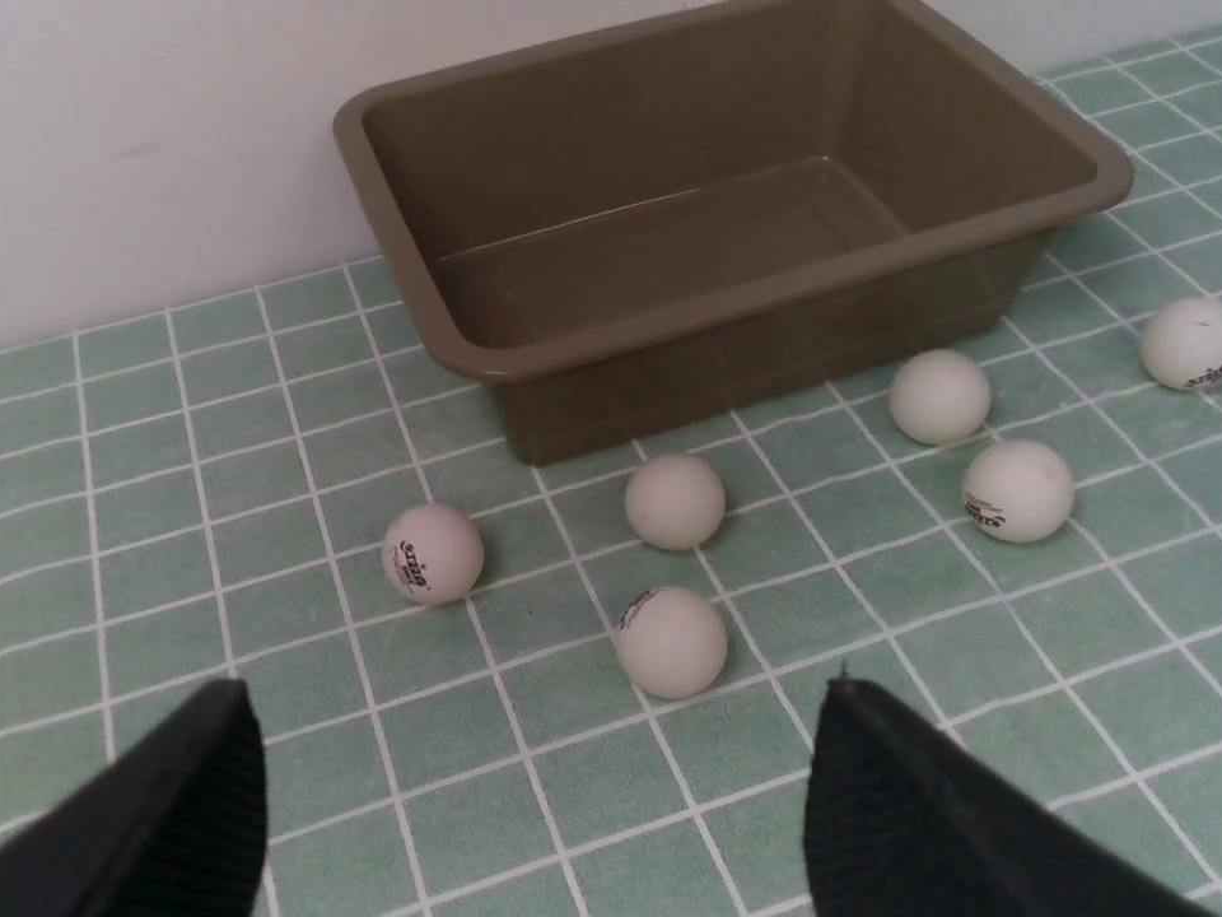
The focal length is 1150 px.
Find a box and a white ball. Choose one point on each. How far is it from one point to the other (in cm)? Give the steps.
Box: at (718, 201), depth ≈ 63.5 cm
White ball: at (1018, 475), depth ≈ 43.7 cm
Gap in the image plane ≈ 17.0 cm
Depth gap = 63.5 − 43.7 = 19.8 cm
Straight-line distance = √(gap in the image plane² + depth gap²) = √(17.0² + 19.8²) = 26.1 cm
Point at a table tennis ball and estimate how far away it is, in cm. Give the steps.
Position in the image: (1194, 339)
Edge pixels: (1193, 298), (1193, 389)
Apparent size = 389 − 298 = 91 px
Real size ≈ 3.9 cm
Distance from the camera = focal length × real size ÷ apparent size = 1150 × 3.9 ÷ 91 = 49.3 cm
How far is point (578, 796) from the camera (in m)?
0.40
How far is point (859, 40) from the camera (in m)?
0.61
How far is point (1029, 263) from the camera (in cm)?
50.1
